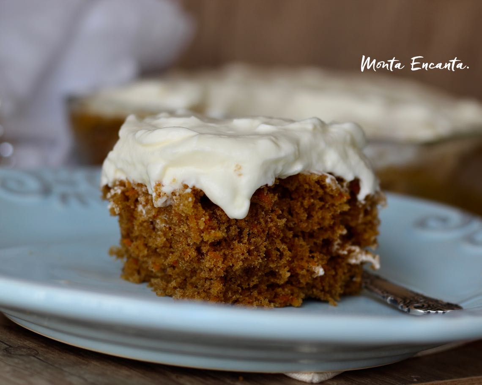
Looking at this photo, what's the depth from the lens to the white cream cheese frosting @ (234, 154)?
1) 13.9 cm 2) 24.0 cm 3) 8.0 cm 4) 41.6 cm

2)

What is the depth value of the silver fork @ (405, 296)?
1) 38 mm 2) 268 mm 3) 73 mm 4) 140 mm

2)

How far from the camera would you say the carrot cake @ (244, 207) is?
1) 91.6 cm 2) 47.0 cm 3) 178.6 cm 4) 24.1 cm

4)

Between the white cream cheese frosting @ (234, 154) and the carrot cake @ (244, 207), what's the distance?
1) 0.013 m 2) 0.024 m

1)

